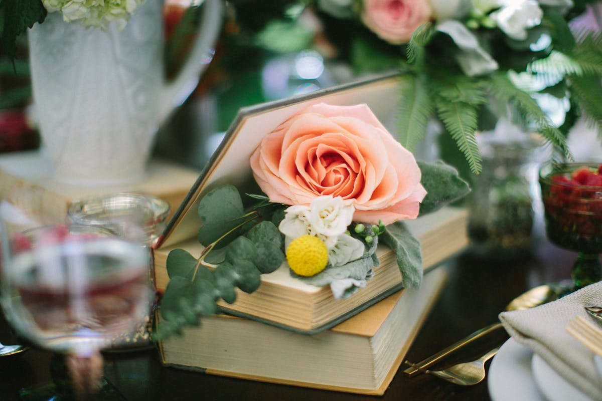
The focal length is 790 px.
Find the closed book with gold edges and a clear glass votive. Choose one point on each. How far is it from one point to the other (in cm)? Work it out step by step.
Closed book with gold edges: at (311, 355), depth: about 43.2 cm
Clear glass votive: at (130, 227), depth: about 45.2 cm
Gap in the image plane: about 12.5 cm
Depth gap = 45.2 - 43.2 = 2.0 cm
Total distance = sqrt(gap in the image plane^2 + depth gap^2) = sqrt(12.5^2 + 2.0^2) = 12.7 cm
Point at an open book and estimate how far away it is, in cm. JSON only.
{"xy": [281, 284], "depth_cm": 41.4}
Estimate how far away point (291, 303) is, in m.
0.414
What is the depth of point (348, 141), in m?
0.441
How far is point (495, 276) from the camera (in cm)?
58.3
